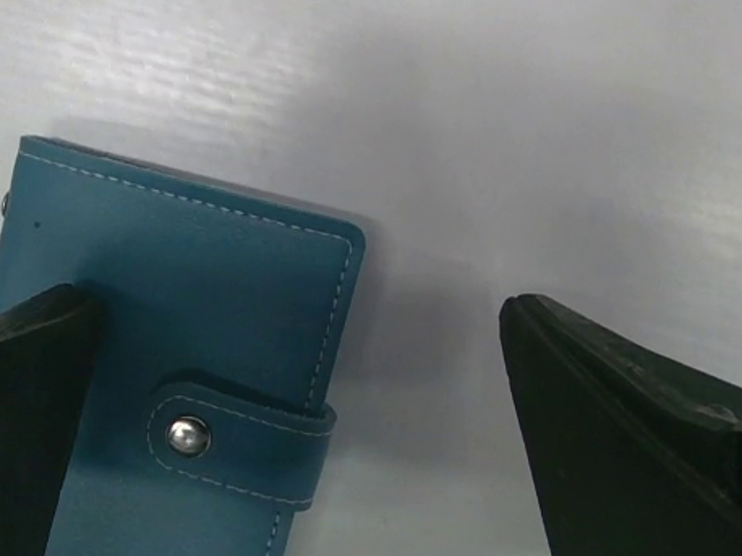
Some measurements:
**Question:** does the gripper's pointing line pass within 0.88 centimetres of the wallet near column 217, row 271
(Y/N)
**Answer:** N

